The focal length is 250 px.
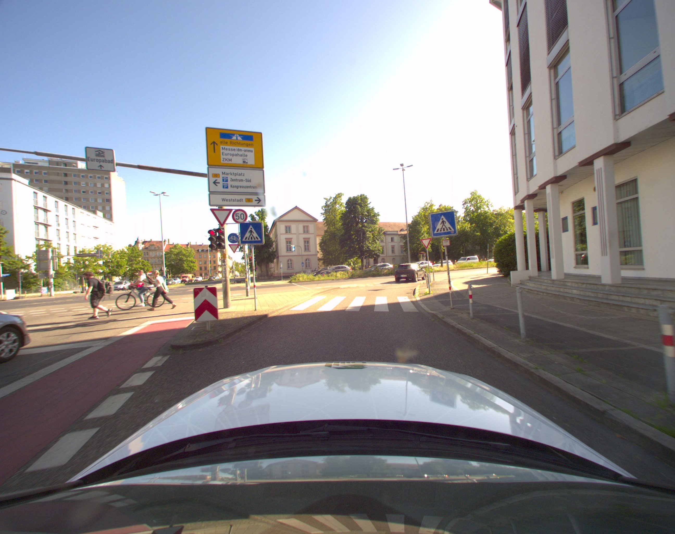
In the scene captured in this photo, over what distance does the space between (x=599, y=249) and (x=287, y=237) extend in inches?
2108

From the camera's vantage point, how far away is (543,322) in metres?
5.57

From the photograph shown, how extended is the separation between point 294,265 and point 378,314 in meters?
50.4

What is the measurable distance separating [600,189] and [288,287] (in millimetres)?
17739

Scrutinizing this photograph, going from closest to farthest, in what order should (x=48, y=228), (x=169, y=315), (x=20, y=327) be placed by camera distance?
(x=20, y=327) → (x=169, y=315) → (x=48, y=228)

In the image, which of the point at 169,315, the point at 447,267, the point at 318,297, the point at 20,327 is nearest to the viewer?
the point at 20,327

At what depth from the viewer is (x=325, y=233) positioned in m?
71.3

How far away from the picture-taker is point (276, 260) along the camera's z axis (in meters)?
61.2

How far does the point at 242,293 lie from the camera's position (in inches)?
657

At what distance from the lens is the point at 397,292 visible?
14.0m

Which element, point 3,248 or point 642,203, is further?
point 3,248

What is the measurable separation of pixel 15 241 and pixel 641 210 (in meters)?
68.9

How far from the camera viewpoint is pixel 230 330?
230 inches

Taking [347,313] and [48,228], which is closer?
[347,313]

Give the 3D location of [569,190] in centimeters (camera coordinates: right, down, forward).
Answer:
(950, -309, 1056)

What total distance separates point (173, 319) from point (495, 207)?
8371cm

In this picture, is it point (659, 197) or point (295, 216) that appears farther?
point (295, 216)

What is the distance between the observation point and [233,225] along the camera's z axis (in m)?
9.04

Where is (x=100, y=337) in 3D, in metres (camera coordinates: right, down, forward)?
(-5.93, 1.75, 6.19)

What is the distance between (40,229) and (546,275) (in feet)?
238

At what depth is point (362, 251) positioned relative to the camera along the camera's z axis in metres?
55.0

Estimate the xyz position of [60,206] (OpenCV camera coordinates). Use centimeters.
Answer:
(-5705, -1185, 5107)

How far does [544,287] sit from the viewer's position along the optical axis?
30.8ft
